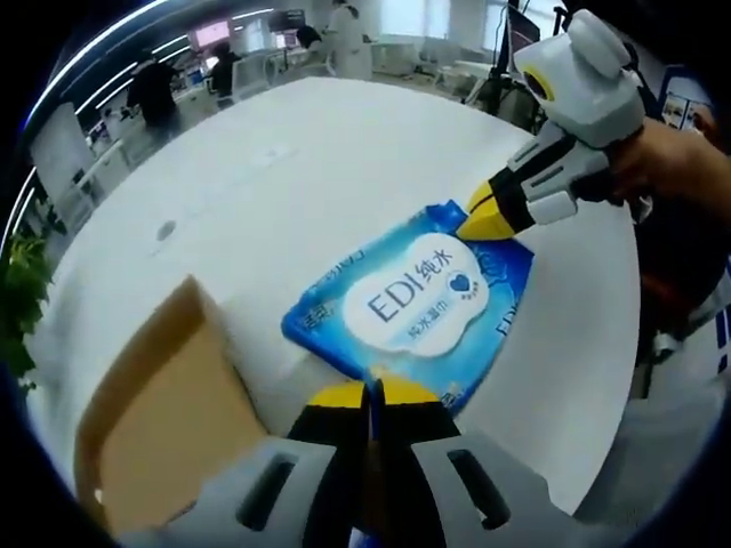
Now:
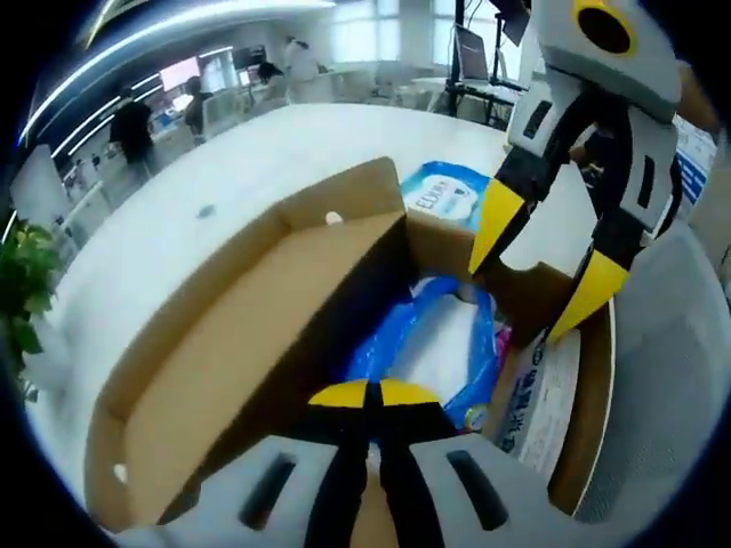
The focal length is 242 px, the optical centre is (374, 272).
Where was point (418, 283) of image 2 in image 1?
hidden
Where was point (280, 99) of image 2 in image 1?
[320, 65]
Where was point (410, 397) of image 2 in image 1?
on the gripper
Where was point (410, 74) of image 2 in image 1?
[456, 55]
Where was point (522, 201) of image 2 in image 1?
moved
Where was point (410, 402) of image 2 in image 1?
on the gripper
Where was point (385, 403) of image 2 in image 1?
on the gripper
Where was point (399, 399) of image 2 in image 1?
on the gripper
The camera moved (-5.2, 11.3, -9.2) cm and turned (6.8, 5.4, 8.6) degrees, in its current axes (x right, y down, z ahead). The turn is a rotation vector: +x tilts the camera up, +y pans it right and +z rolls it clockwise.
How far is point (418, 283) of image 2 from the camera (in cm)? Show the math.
In image 1: hidden, so can't triangulate
Estimated depth ≈ 17.0 cm
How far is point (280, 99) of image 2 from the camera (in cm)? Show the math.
In image 1: (320, 65)
Lens distortion: too large to triangulate
Estimated depth ≈ 232.6 cm
